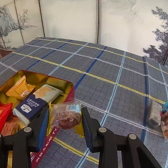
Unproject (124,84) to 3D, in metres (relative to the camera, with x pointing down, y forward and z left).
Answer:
(0.003, 0.314, -0.129)

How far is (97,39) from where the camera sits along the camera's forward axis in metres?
0.691

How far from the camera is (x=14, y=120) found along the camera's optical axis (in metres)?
0.185

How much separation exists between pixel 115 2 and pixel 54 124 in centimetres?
68.9

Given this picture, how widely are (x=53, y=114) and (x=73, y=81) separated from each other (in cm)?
20.9

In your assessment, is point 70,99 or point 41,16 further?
point 41,16

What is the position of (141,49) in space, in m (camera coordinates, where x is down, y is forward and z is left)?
(-0.219, 0.586, -0.393)

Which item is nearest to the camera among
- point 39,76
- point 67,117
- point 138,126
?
point 67,117

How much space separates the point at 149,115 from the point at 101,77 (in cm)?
19.1

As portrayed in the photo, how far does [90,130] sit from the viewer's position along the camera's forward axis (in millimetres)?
82

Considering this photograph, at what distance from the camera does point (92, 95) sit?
0.906 feet

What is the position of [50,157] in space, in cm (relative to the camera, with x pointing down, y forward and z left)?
(14.0, 15.2, 5.6)

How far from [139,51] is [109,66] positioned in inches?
15.08

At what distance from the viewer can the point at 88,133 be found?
8.1cm

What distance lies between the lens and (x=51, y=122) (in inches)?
4.21

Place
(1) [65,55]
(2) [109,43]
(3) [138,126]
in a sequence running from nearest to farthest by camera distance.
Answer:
(3) [138,126], (1) [65,55], (2) [109,43]

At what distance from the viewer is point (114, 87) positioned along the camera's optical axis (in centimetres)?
30.4

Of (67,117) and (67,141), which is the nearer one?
(67,117)

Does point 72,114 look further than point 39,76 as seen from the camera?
No

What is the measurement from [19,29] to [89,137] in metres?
1.418

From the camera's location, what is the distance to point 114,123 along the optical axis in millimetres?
219

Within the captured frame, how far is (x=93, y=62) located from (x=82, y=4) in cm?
47.2

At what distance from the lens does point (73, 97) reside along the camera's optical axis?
0.822 ft
